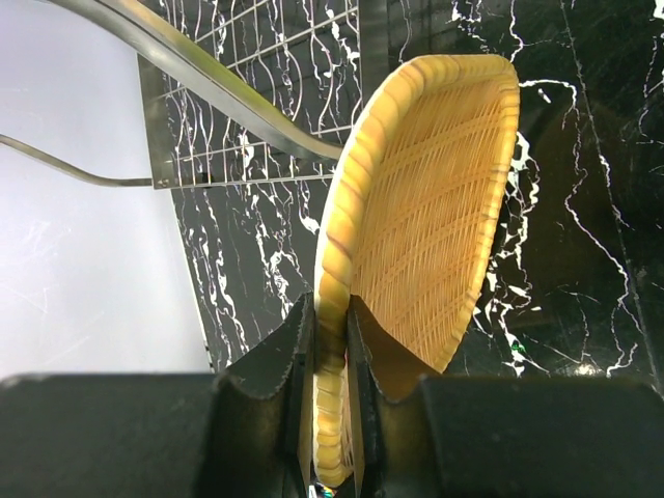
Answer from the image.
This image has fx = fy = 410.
[request] How far into the scene is the surface at (584, 84), counting from the camera? Tell me briefly.
[reply] 9.4 inches, roughly.
[request] The surface at (416, 238) — depth? Answer in a sentence.
[reply] That's 8.4 inches.
[request] In this image, is the surface at (478, 263) over 7 inches away from the camera? Answer yes or no.
[reply] yes
[request] quick check: the surface at (265, 147) or the surface at (564, 79) closer to cam? Answer in a sentence.
[reply] The surface at (564, 79) is closer.
[request] Estimate depth: the surface at (647, 84). Tell me briefly.
[reply] Roughly 8.6 inches.
[request] Report the depth value at the surface at (357, 230). Tell me briefly.
[reply] 4.8 inches, roughly.
